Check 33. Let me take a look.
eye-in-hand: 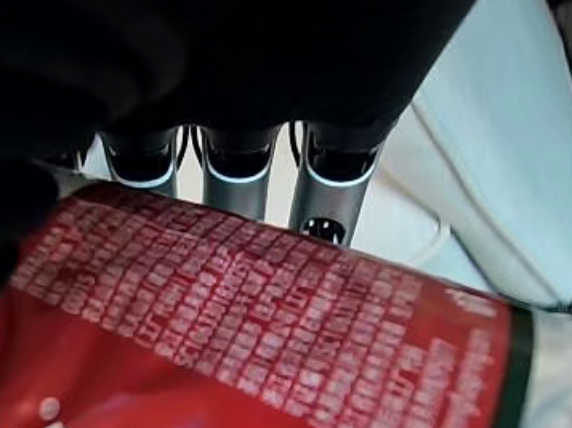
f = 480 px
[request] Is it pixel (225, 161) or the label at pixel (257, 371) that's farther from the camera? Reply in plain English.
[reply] I'd go with pixel (225, 161).
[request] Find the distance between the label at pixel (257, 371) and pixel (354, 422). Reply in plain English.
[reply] Best guess: 1.6cm.
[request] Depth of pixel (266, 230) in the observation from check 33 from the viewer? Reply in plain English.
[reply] Roughly 9.2cm.
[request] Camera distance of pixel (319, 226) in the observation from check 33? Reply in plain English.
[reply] About 13.8cm.
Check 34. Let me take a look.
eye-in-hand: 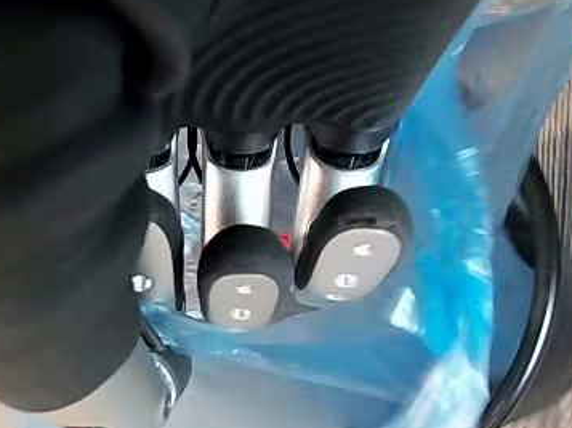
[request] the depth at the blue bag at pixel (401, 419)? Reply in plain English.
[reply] The depth is 15.4cm.
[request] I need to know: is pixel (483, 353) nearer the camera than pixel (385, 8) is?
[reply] Nope.
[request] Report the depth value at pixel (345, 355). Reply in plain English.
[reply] That's 17.7cm.
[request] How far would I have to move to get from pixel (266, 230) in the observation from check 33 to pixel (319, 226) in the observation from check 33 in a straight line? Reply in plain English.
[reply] roughly 4.8cm
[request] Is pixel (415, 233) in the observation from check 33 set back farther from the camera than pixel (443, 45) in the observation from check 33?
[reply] Yep.
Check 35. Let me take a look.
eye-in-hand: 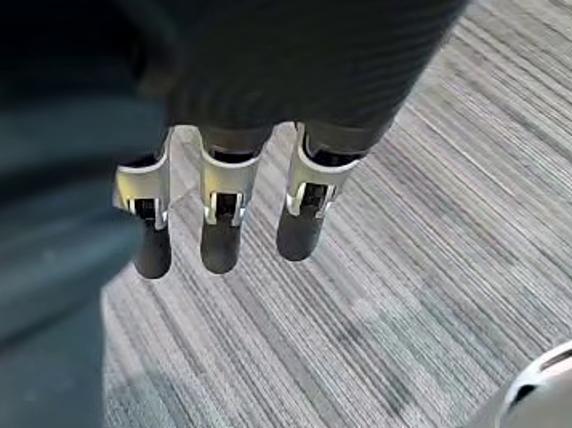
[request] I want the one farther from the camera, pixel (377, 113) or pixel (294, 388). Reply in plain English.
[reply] Probably pixel (294, 388).
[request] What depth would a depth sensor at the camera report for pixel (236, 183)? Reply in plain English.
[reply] 14.3cm, roughly.
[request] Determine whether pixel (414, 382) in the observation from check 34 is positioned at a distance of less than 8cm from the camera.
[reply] Nope.
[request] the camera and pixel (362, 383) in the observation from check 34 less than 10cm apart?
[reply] Nope.
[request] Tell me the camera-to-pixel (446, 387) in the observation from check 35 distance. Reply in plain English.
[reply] Pixel (446, 387) in the observation from check 35 sits about 54.7cm away.
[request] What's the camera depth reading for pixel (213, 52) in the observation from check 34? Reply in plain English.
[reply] Somewhere near 6.3cm.
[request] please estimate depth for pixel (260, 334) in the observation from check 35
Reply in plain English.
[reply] 61.6cm, roughly.
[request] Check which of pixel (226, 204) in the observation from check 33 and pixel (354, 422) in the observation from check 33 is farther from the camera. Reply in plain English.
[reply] Pixel (226, 204) in the observation from check 33 is more distant.
